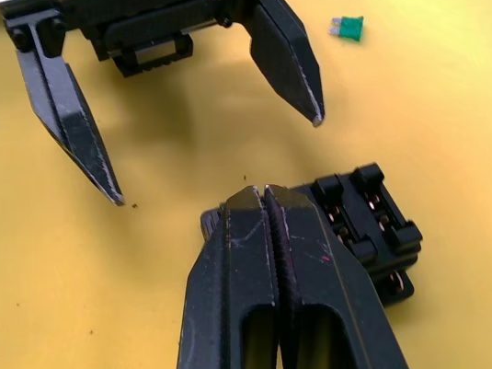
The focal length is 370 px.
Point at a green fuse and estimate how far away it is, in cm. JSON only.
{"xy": [348, 27], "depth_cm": 21.5}
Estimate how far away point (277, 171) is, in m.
0.16
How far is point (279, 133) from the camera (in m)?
0.17
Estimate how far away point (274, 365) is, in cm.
6.1
